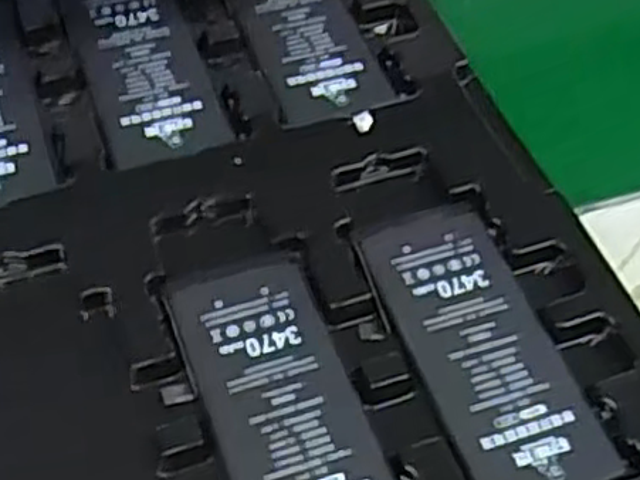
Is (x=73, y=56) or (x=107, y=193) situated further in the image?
(x=73, y=56)

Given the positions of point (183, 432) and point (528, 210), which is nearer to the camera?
point (183, 432)

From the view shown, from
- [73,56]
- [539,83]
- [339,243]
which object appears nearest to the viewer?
[339,243]

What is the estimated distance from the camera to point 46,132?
1.040 feet

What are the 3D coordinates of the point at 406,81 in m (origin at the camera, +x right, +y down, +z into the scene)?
(0.031, -0.057, 0.341)

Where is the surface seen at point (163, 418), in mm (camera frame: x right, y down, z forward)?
(-44, 50, 262)

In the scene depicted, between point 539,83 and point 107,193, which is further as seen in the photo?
point 539,83

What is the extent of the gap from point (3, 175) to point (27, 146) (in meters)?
0.01

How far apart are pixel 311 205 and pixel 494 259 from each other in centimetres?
6.1

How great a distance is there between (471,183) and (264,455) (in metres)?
0.12

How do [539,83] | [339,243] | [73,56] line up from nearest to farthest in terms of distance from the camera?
[339,243]
[73,56]
[539,83]

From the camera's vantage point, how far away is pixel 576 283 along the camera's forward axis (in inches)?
11.76

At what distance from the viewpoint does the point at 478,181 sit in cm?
31.7

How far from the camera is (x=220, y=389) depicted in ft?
0.88

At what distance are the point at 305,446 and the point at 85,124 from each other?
0.14 m

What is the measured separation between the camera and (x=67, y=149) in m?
0.31

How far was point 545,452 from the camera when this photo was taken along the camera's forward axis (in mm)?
266

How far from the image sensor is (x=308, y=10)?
36.3cm

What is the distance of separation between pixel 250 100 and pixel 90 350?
0.366 ft

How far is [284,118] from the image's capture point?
32.9 cm

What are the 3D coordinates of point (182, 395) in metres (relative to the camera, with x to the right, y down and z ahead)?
(-0.040, 0.045, 0.267)

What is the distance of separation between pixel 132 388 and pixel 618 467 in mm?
138

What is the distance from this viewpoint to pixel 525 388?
0.908 feet
